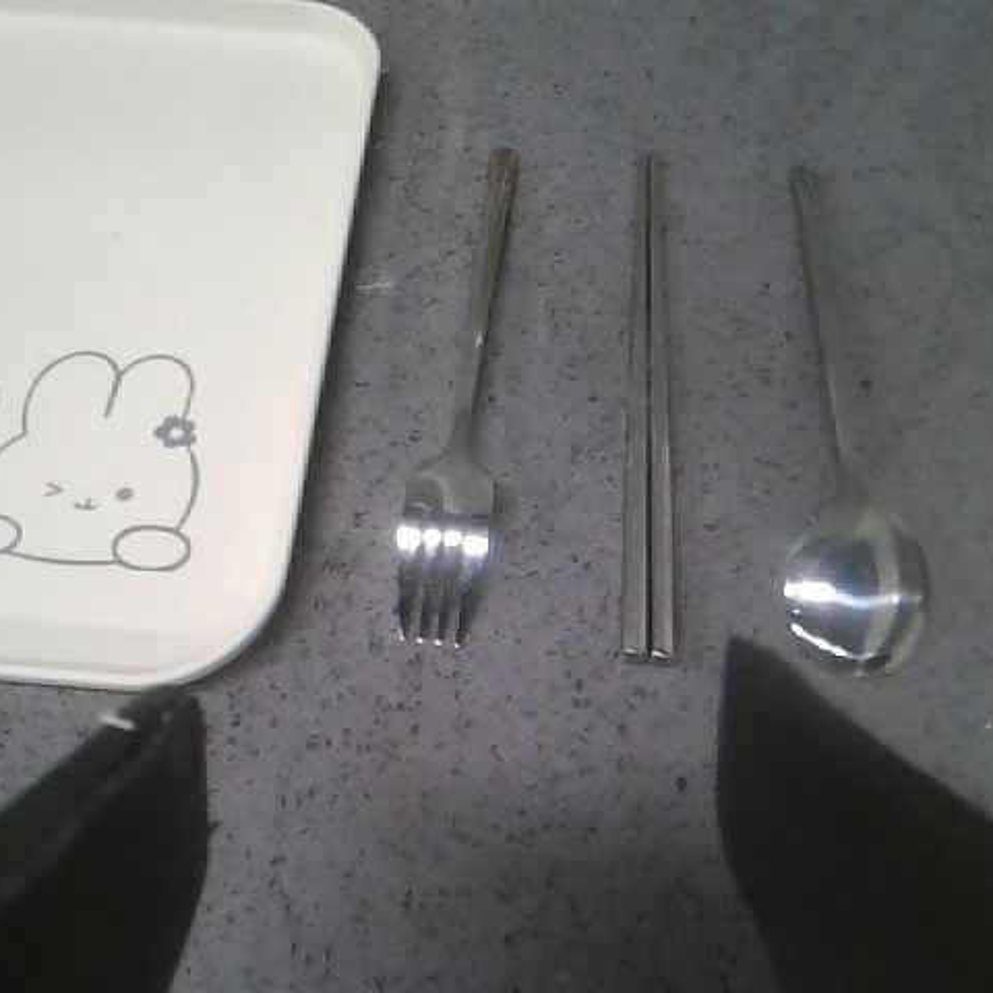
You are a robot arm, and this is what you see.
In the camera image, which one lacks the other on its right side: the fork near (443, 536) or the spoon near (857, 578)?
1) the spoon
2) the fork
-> 1
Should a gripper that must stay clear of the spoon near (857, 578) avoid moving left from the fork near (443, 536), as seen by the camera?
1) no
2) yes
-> 1
